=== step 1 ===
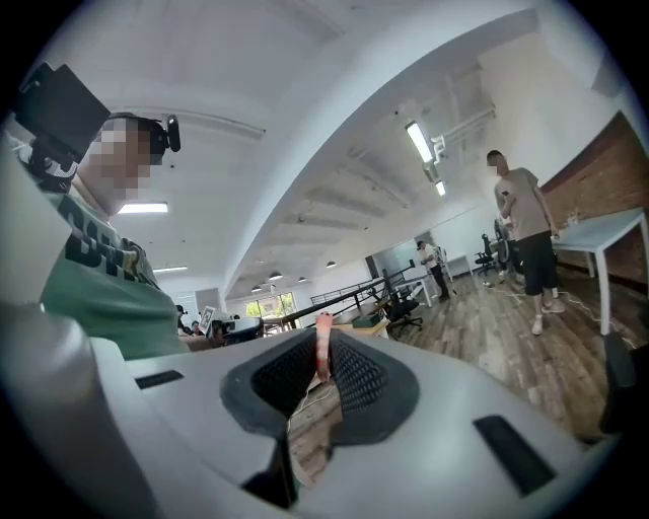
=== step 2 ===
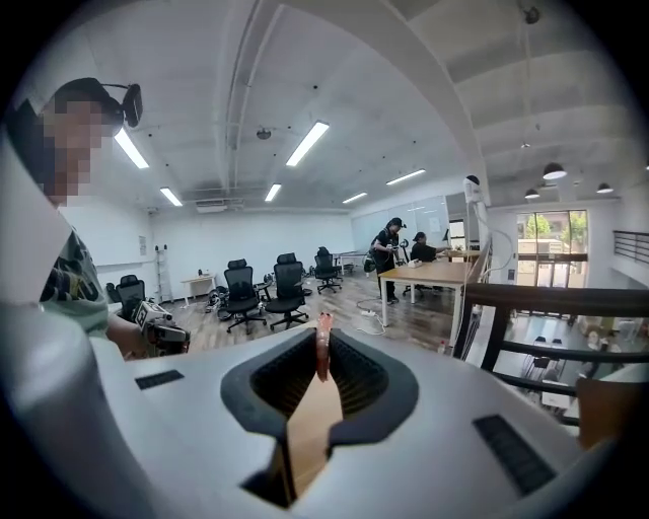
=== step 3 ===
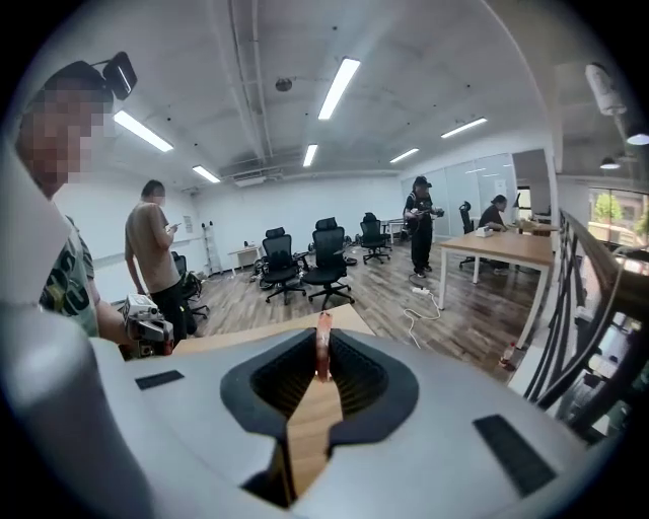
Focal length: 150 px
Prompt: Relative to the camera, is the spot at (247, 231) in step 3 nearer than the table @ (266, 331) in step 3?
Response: No.

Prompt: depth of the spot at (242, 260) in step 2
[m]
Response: The depth of the spot at (242, 260) in step 2 is 2.63 m.

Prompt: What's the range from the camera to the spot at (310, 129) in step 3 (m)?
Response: The distance from the camera to the spot at (310, 129) in step 3 comes out to 3.38 m.

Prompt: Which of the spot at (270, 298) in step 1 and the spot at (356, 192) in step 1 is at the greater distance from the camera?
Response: Comparing the spot at (356, 192) in step 1 and the spot at (270, 298) in step 1, the more distant object is the spot at (270, 298) in step 1.

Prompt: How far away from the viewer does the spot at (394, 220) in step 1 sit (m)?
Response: The camera sees the spot at (394, 220) in step 1 at a depth of 6.41 m.

